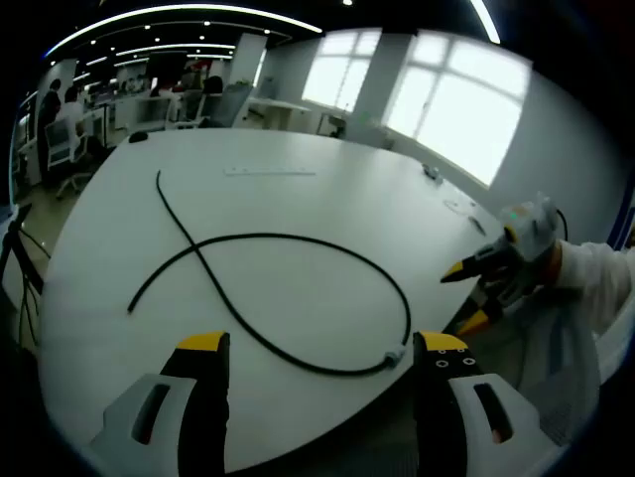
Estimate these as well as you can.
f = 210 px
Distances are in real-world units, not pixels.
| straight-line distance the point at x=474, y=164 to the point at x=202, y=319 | 257.6 cm |
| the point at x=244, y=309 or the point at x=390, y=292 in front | the point at x=244, y=309 |
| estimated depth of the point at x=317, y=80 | 328.4 cm |
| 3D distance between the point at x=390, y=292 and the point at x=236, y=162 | 55.4 cm |
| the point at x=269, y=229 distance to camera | 38.0 cm |
